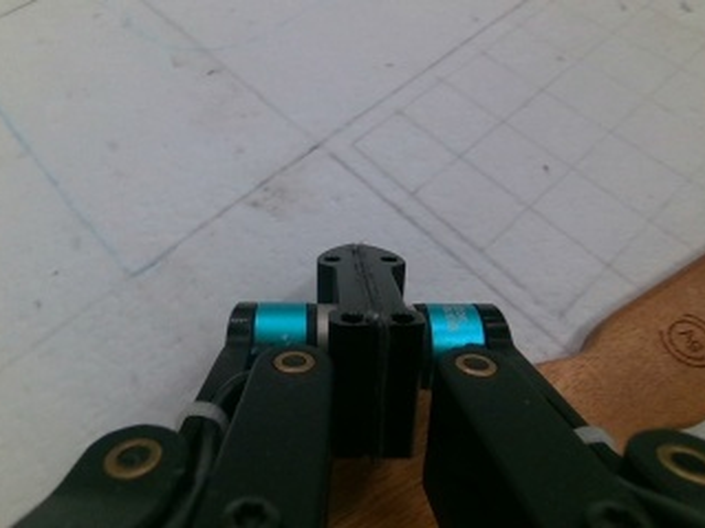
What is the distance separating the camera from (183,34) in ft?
0.531

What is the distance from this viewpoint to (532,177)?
0.448ft

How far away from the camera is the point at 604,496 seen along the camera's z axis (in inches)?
1.89

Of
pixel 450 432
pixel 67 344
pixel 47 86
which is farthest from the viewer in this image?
pixel 47 86

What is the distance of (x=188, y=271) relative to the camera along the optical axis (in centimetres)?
11.8

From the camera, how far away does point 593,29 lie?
6.62 inches

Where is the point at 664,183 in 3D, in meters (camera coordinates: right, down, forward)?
(0.084, -0.022, 0.137)

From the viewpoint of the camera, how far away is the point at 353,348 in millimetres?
73

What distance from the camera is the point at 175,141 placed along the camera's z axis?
13.8cm

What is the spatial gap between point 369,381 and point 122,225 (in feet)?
0.282

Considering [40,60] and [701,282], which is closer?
[701,282]

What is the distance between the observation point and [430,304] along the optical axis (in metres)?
0.083

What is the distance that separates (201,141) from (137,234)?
0.115 feet

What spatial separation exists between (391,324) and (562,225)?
7.7 centimetres

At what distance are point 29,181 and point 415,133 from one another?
0.113 m

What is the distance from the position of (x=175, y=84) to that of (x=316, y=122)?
4.9 centimetres

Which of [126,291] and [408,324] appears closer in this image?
[408,324]

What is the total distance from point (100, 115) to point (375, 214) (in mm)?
92

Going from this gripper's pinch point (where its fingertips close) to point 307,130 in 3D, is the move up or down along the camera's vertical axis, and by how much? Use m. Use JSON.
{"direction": "up", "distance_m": 0.047}

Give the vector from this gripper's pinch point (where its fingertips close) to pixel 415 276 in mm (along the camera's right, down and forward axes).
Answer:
(16, -4, 6)

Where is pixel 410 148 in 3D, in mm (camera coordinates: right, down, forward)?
(16, -33, 140)

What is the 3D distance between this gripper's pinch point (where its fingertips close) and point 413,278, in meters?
0.017

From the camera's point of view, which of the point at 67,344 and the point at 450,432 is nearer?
the point at 450,432

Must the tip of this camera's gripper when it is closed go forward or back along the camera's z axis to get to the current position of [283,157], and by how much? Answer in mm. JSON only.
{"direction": "forward", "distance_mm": 23}

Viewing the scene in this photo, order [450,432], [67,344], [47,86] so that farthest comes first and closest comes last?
1. [47,86]
2. [67,344]
3. [450,432]

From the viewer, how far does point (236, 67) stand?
0.507 feet

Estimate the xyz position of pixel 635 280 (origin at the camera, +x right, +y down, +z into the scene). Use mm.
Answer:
(69, 4, 122)
